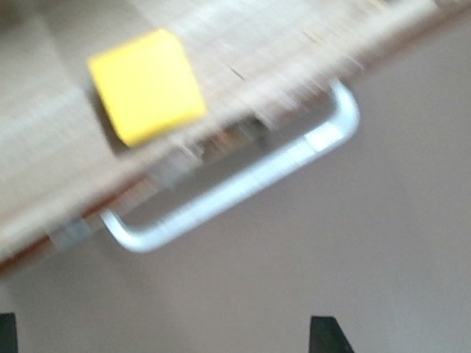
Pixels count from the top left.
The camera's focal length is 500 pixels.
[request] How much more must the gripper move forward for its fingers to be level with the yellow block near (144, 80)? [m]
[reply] ~0.115 m
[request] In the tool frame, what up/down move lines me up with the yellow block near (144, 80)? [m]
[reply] Up: 0.083 m
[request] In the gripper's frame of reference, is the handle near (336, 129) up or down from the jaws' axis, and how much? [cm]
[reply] Up: 5.4 cm
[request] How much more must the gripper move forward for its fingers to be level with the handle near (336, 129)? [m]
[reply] ~0.145 m
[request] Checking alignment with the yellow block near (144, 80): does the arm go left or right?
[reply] Left
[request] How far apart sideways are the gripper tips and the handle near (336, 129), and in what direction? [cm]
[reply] Right: 9.4 cm
